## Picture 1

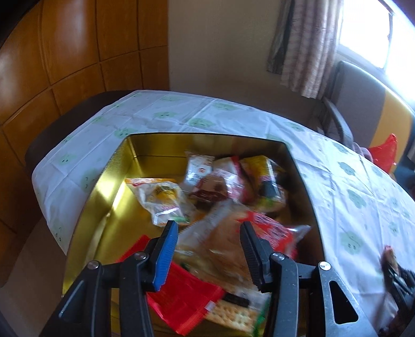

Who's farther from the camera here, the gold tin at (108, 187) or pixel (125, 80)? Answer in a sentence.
As for the gold tin at (108, 187) and pixel (125, 80), the farther away is pixel (125, 80).

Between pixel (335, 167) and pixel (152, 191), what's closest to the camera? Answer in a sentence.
In the comparison between pixel (335, 167) and pixel (152, 191), the closer to the camera is pixel (152, 191).

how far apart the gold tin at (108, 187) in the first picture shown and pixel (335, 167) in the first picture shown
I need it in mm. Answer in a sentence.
The real-world distance between the gold tin at (108, 187) in the first picture shown and pixel (335, 167) in the first picture shown is approximately 466 mm.

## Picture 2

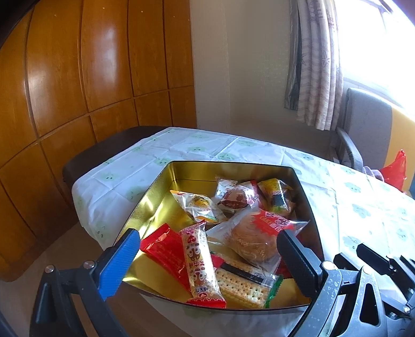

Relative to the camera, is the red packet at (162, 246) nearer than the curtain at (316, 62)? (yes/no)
yes

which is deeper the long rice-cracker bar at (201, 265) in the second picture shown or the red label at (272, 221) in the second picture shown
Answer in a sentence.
Out of the long rice-cracker bar at (201, 265) in the second picture shown and the red label at (272, 221) in the second picture shown, the one further from the camera is the red label.

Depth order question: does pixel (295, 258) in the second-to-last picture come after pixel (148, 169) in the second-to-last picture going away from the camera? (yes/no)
no

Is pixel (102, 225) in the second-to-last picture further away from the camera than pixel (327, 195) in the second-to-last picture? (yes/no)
no

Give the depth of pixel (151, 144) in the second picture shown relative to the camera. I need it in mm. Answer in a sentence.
Pixel (151, 144) in the second picture shown is at a depth of 614 mm.

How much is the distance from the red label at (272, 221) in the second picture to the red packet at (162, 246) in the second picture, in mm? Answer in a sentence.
A straight line from the red label at (272, 221) in the second picture to the red packet at (162, 246) in the second picture would be 160 mm long.

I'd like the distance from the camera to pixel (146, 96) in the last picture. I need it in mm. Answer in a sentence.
The depth at pixel (146, 96) in the last picture is 1190 mm.

